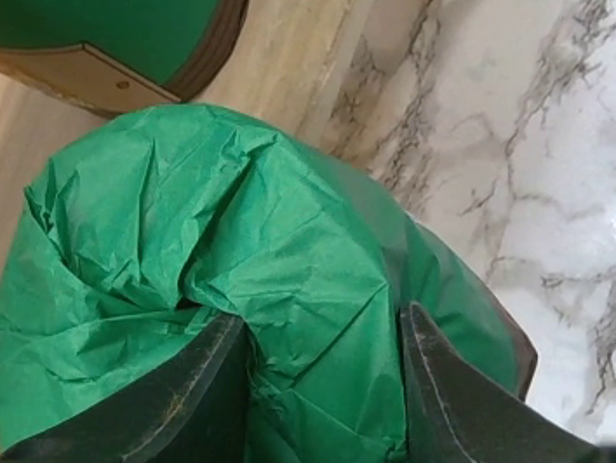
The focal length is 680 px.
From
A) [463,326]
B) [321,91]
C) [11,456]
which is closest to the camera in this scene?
[11,456]

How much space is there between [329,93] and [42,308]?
0.500 ft

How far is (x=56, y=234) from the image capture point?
0.14 metres

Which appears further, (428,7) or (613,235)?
(428,7)

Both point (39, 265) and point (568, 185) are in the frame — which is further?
point (568, 185)

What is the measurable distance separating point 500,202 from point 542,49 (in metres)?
0.11

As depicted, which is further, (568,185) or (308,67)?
(568,185)

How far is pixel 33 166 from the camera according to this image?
0.33 meters

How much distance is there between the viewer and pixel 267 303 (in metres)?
0.13

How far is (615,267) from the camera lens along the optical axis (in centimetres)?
39.1

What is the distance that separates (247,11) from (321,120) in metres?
0.06

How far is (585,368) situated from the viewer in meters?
0.39

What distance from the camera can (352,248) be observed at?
126 mm

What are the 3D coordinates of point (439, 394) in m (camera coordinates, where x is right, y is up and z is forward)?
(0.018, -0.022, 0.091)

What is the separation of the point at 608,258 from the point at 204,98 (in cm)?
25.6

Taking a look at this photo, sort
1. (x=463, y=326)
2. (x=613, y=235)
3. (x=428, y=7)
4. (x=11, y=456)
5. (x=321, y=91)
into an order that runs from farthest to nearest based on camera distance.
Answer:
(x=428, y=7) > (x=613, y=235) > (x=321, y=91) > (x=463, y=326) > (x=11, y=456)

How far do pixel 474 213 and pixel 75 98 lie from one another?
26.3 cm

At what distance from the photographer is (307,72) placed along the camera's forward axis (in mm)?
264

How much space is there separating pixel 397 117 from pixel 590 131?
13.4cm

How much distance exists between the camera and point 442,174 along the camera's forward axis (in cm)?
45.8

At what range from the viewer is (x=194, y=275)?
0.440 ft

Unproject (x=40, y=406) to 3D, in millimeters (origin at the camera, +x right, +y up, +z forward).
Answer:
(-56, -37, 147)

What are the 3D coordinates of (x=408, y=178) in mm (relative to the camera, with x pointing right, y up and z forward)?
(70, 37, 471)
